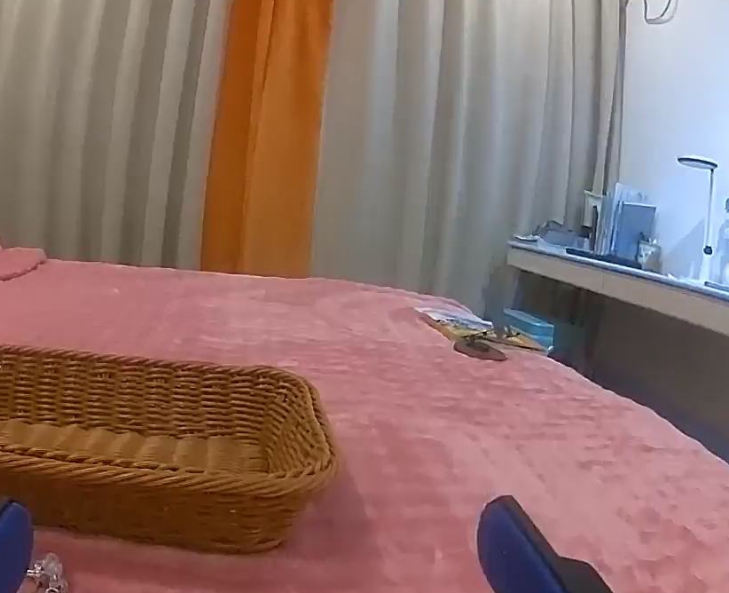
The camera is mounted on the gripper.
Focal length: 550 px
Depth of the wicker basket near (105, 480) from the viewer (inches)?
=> 9.1 in
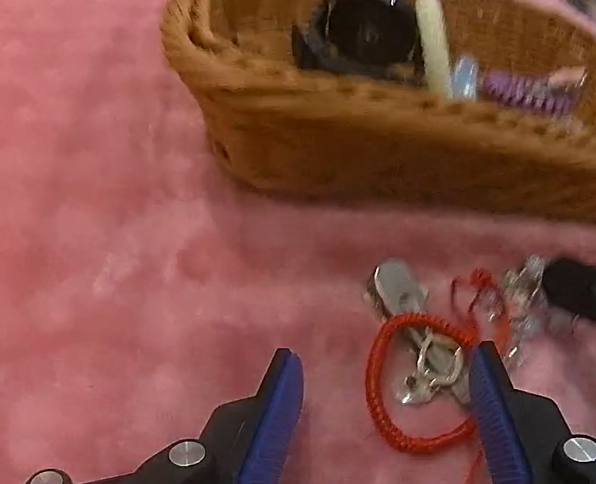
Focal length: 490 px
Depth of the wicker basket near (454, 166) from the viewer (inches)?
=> 6.6 in
